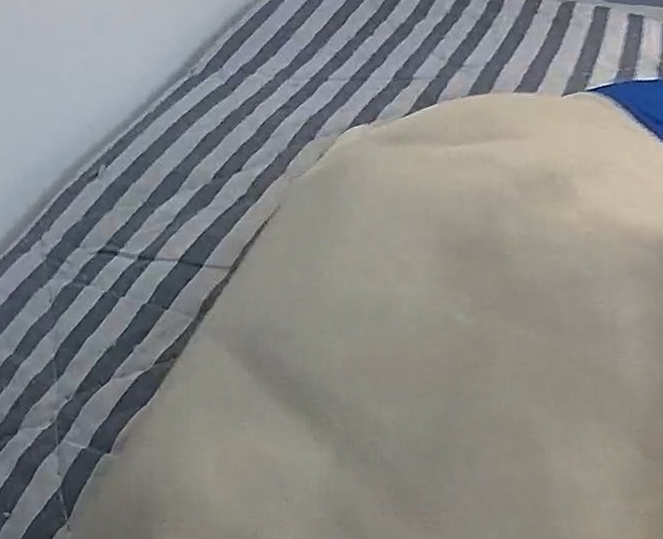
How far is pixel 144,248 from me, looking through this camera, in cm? 23.6 centimetres.
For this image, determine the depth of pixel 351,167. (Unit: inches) 7.6 inches or so.
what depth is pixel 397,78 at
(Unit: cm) I'd say 28.7 centimetres.
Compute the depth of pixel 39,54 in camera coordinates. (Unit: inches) Its depth is about 11.6 inches.
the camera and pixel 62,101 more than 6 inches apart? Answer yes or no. Yes
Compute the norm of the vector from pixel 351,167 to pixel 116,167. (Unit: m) ~0.142 metres
